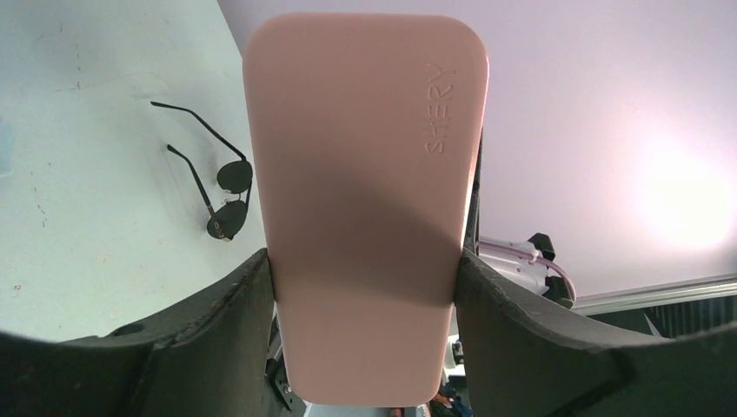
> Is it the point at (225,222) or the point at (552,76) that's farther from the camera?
point at (552,76)
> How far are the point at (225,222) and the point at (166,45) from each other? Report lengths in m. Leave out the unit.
0.269
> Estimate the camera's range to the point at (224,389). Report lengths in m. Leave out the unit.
0.084
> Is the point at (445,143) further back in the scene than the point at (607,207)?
no
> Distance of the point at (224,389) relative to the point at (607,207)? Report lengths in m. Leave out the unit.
0.861
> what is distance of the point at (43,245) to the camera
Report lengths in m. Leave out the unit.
0.322
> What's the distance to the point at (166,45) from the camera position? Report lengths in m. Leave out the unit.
0.525
